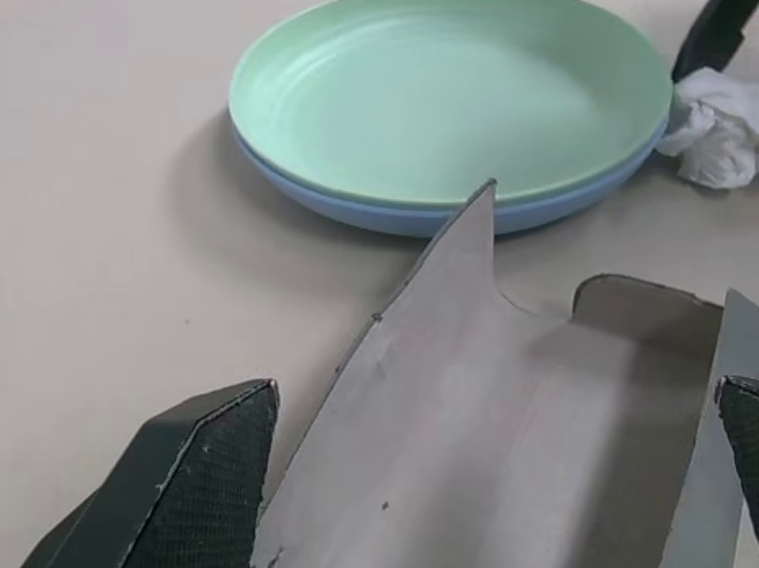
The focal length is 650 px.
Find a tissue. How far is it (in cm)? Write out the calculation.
Location: (723, 116)
Endpoints: (702, 183), (735, 80)
Size in the image = √((735 - 702)² + (183 - 80)²) = 108 px
True size ≈ 4.8 cm
Depth = focal length · true size / size in the image = 650 · 4.8 / 108 = 28.9 cm
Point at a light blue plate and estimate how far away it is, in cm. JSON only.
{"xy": [415, 222], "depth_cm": 23.0}
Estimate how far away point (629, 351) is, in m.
0.211
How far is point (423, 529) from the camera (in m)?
0.172
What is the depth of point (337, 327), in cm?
22.7
